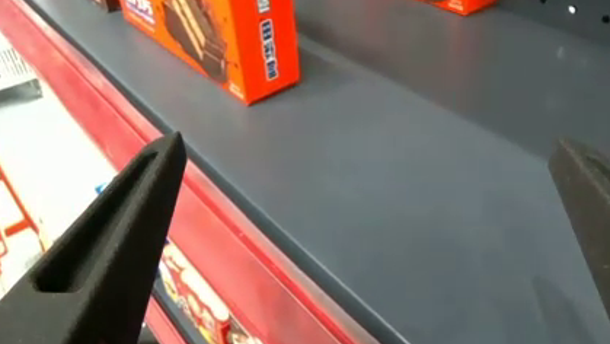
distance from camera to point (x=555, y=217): 19.4cm.
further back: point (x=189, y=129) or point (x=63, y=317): Point (x=189, y=129).
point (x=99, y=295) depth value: 7.9cm.
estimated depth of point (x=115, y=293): 8.6cm.
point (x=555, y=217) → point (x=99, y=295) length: 18.0cm.
